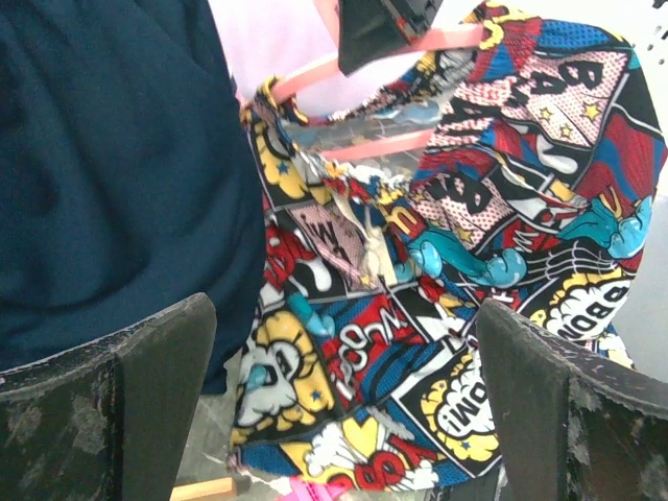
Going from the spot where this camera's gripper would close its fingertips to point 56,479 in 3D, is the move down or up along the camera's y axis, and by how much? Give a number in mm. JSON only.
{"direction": "down", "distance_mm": 19}

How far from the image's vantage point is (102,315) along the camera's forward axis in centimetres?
35.2

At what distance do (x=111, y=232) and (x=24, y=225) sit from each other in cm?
5.2

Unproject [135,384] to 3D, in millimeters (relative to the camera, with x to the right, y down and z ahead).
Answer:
(-43, 29, 99)

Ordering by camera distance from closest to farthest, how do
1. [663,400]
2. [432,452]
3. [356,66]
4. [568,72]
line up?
[663,400] < [568,72] < [356,66] < [432,452]

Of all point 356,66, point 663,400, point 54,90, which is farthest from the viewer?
point 356,66

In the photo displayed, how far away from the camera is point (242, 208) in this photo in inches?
14.97

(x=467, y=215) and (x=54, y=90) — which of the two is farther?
(x=467, y=215)

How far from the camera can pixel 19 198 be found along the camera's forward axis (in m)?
0.260

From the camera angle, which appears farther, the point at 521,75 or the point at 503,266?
the point at 503,266

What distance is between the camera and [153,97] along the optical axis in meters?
0.242

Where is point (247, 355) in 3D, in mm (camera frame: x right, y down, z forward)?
(-97, 120, 520)

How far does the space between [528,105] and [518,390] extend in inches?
12.12

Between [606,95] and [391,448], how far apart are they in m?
0.369

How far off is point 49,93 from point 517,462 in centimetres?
25.7

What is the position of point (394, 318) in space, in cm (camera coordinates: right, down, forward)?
(7.0, 7.9, 51.5)

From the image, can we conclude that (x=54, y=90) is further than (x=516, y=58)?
No

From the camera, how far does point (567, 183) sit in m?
0.394

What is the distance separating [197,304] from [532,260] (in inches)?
16.55

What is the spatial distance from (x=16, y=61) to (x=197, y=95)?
8.1 centimetres

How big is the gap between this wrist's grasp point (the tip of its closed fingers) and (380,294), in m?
0.379

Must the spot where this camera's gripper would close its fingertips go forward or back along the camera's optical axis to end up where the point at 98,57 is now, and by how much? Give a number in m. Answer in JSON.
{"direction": "forward", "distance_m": 0.075}

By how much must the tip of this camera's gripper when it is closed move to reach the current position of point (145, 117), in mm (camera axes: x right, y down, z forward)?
(-105, -90, 99)

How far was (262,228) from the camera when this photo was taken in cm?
42.7

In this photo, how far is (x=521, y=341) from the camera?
10.3 cm

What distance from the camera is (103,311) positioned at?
35.1 cm

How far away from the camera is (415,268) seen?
52.3 centimetres
